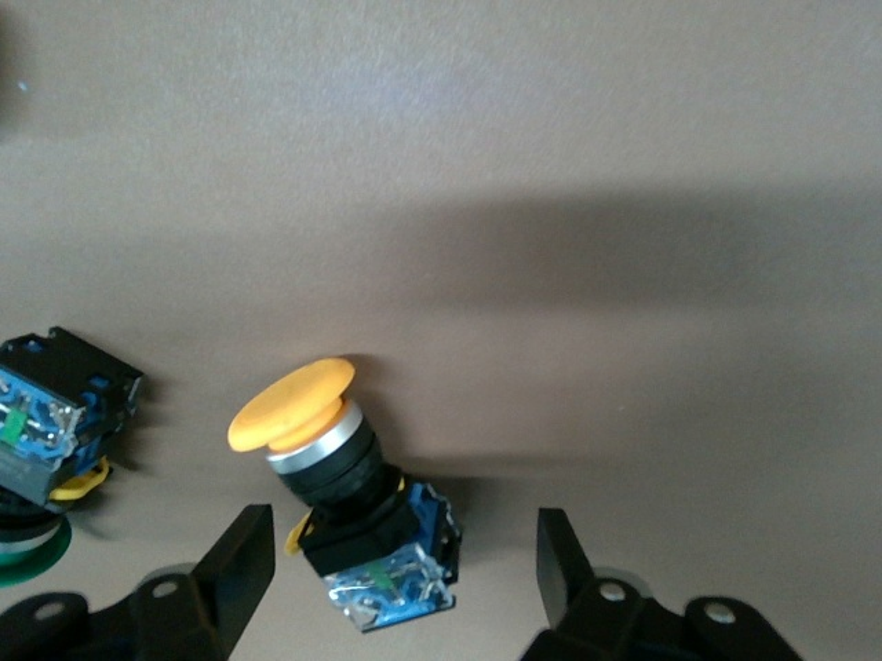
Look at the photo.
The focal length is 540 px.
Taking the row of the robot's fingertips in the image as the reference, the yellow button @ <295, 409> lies above it.
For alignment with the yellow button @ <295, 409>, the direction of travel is left.
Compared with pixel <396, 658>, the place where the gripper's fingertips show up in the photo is higher.
